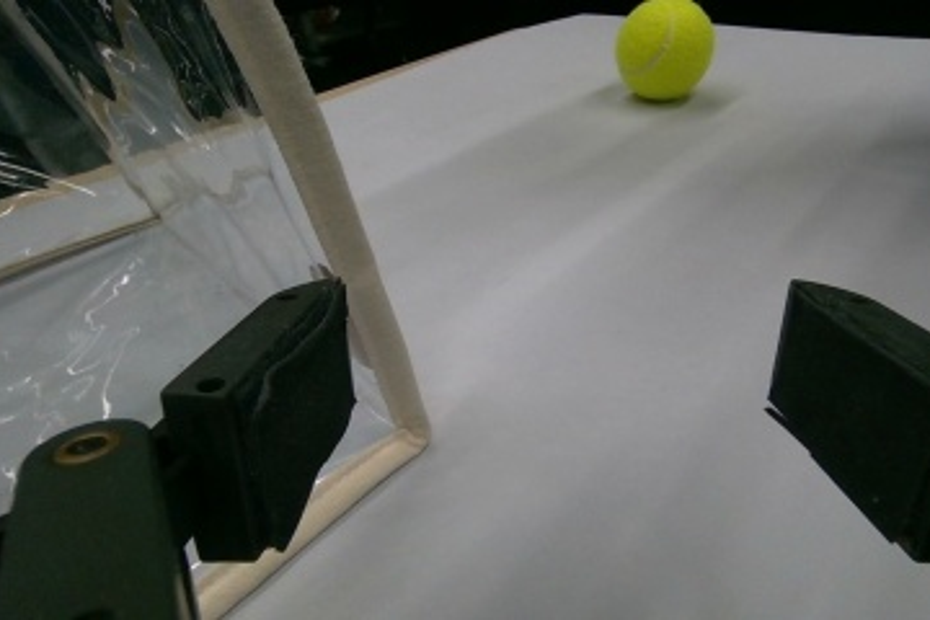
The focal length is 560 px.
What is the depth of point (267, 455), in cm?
6.9
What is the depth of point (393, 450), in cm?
16.8
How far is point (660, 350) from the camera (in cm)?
20.1
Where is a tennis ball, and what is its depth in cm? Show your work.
Position in the image: (667, 32)
Edge pixels: (616, 50), (711, 50)
Span in pixels = 711 − 616 = 95 px
Real span ≈ 6.3 cm
Distance from the camera = focal length × real span ÷ span in pixels = 560 × 6.3 ÷ 95 = 37.1 cm
